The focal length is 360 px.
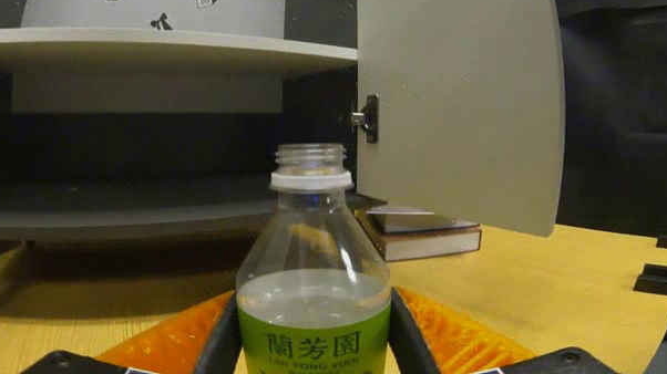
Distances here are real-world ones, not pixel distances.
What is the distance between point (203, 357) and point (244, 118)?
0.577 meters

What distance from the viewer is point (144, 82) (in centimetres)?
50.9

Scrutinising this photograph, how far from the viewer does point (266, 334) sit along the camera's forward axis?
0.117 meters

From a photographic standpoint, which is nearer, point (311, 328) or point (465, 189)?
point (311, 328)

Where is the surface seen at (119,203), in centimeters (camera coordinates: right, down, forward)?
(-25.9, 3.0, 38.1)

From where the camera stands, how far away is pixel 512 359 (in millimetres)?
91

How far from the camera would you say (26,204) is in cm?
31.4

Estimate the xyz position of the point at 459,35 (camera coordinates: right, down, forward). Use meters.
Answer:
(0.116, -0.152, 0.284)

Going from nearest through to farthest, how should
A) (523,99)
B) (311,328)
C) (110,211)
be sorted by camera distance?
(311,328) → (523,99) → (110,211)

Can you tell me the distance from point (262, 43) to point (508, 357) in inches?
14.19

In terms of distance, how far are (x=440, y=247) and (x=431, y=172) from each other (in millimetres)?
248

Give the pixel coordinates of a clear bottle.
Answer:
[314,356]

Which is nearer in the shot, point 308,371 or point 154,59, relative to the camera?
point 308,371

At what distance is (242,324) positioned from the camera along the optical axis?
0.417 ft

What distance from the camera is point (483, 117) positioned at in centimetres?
27.9

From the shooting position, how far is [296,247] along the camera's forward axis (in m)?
0.127

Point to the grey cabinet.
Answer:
[153, 52]

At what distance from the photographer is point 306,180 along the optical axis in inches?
5.02

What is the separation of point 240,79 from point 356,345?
0.575m
